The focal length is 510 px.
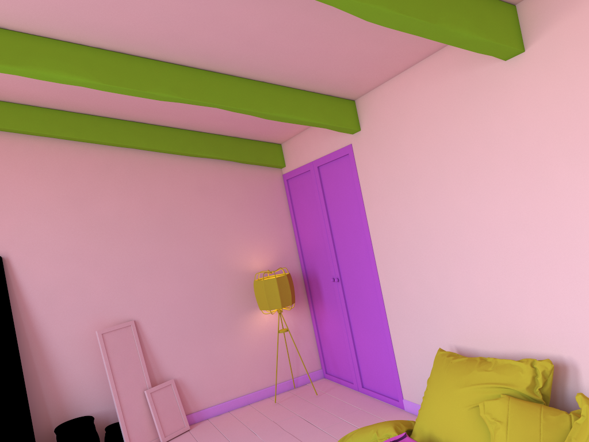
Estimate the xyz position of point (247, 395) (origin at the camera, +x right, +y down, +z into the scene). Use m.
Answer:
(-0.54, 1.95, 5.92)

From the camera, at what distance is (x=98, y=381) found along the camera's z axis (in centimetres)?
529

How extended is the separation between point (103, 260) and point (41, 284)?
2.08ft

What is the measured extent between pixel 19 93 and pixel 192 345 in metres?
3.10

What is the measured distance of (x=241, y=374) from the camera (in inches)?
233

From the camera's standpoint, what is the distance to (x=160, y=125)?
5650mm

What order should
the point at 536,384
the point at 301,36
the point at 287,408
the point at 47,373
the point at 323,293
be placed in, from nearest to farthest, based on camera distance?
the point at 536,384 < the point at 301,36 < the point at 47,373 < the point at 287,408 < the point at 323,293

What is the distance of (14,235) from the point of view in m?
5.09

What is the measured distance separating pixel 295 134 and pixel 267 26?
8.15 ft

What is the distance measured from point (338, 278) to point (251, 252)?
1166 mm

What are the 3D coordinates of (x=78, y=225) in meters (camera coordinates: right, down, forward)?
(-2.26, -0.02, 5.34)

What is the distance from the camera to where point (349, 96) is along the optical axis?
4.57 meters

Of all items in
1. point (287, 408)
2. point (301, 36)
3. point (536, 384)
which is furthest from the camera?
point (287, 408)

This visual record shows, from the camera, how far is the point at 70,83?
377 centimetres

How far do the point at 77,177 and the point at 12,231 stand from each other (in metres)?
0.83

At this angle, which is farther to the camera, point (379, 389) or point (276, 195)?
point (276, 195)

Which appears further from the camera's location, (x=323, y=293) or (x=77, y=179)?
(x=323, y=293)

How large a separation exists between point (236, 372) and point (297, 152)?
8.65 feet

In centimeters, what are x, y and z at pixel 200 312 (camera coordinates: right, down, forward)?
(-107, 97, 579)

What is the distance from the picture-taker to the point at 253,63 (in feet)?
12.9

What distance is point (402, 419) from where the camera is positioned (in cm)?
464

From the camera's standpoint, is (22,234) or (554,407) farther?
(22,234)

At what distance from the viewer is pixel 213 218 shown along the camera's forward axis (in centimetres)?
594
